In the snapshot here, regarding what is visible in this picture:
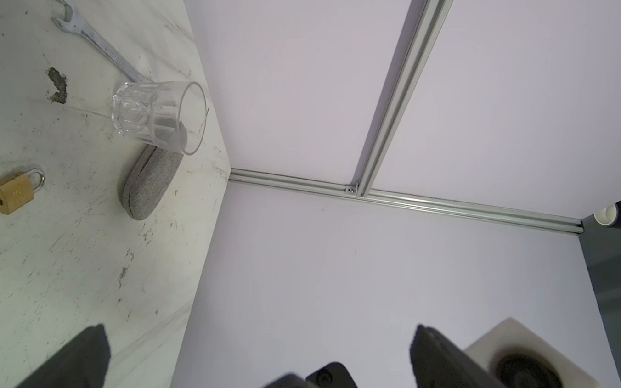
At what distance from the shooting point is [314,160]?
839 mm

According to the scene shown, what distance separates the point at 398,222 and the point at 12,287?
2.737 feet

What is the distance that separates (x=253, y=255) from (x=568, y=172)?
739 millimetres

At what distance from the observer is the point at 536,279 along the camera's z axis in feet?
2.883

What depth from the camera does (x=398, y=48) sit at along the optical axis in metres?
0.535

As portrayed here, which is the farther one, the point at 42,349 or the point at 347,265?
the point at 347,265

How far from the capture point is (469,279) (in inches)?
34.15

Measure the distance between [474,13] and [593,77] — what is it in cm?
23.2

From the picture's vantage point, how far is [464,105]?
2.012 feet

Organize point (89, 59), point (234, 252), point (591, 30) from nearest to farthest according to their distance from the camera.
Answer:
point (89, 59) < point (591, 30) < point (234, 252)

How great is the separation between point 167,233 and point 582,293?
97.6 centimetres

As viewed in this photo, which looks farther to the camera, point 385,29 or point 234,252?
point 234,252

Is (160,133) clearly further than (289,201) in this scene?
No

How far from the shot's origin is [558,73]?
1.774ft

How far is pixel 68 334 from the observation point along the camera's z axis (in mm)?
316

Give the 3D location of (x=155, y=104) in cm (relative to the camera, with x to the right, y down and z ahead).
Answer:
(-17.3, -9.3, 31.8)

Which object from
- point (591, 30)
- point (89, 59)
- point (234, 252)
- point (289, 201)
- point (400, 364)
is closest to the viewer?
point (89, 59)

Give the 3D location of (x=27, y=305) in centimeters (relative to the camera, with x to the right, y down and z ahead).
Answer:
(-26.0, 9.6, 25.6)

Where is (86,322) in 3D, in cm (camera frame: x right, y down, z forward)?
(-26.7, 14.4, 34.4)

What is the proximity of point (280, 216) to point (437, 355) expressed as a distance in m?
0.809

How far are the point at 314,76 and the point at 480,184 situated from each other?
504 millimetres

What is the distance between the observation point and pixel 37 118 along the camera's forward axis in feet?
0.767

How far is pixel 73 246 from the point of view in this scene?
30.2cm
